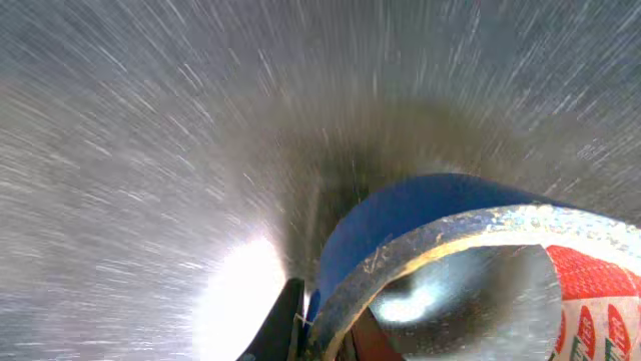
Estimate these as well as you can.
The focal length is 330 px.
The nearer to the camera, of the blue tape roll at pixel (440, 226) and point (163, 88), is the blue tape roll at pixel (440, 226).
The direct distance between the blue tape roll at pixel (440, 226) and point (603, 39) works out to 0.14 m.
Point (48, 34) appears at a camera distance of 0.16 m.
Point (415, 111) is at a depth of 0.14 m.
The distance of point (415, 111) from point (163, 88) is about 0.11 m.
